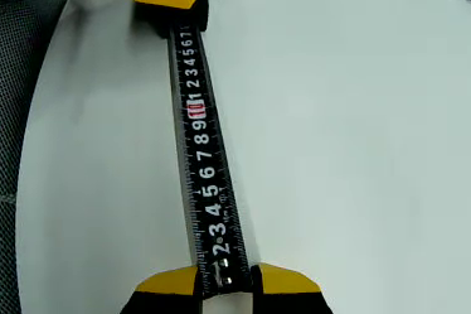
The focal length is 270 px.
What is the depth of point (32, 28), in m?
0.215
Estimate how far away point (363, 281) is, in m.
0.120
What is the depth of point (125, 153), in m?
0.159
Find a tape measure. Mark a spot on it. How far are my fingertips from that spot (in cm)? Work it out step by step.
Where the fingertips would meet: pixel (236, 255), depth ≈ 12.5 cm
Tape measure: pixel (209, 203), depth ≈ 11.8 cm
Ahead = object depth − fingertip depth = 11.8 − 12.5 = -0.7 cm
Right of the fingertips ≈ -1.2 cm
Down from the fingertips ≈ -3.0 cm
Total distance = √(ahead² + right² + down²) = √((-0.7)² + (-1.2)² + (-3.0)²) = 3.3 cm
